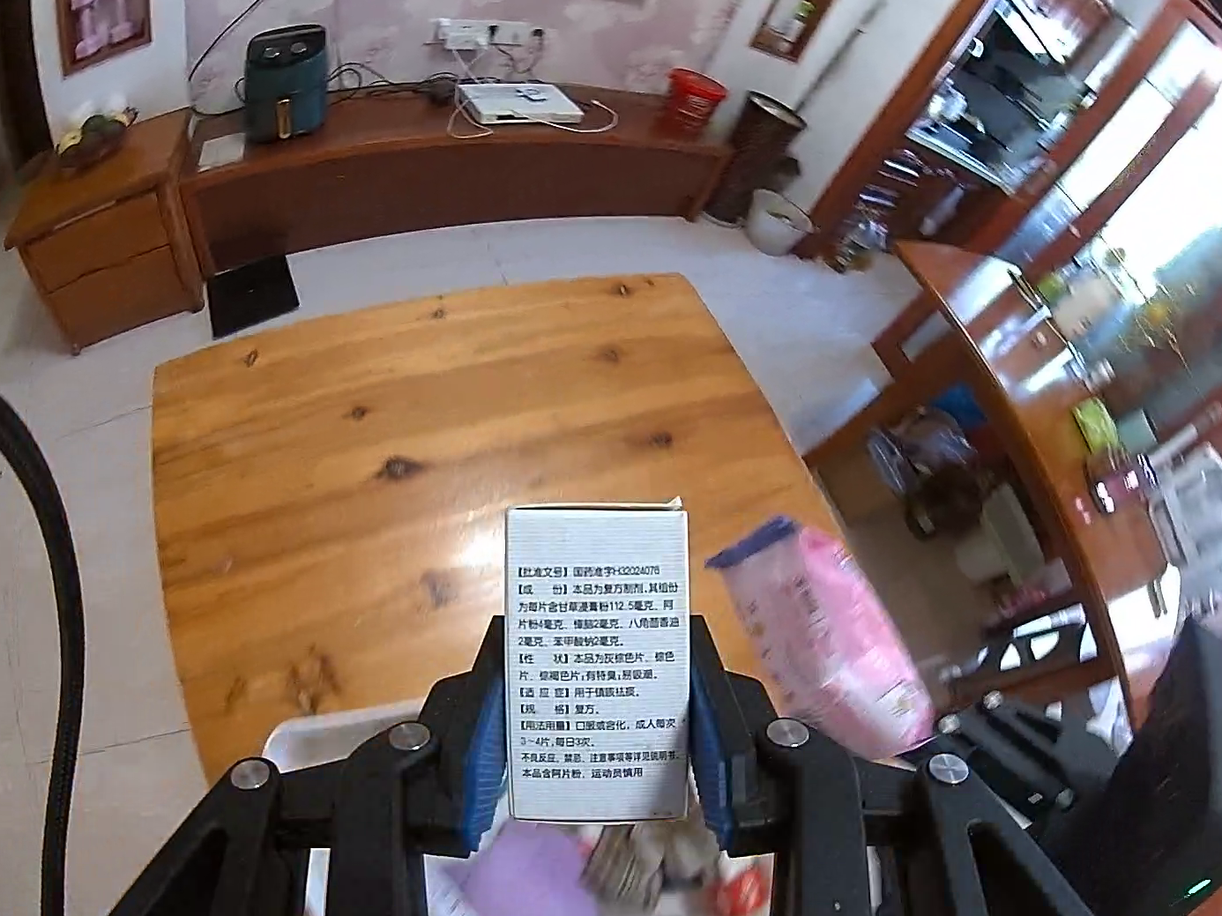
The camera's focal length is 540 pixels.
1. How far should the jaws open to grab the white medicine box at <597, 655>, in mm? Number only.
33
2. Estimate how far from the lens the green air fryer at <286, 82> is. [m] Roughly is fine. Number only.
0.79
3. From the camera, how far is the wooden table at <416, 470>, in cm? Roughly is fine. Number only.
43
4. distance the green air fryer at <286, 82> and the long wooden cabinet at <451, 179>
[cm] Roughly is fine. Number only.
55
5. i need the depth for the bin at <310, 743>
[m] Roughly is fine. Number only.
0.28
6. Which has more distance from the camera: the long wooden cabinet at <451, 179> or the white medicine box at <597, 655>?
long wooden cabinet
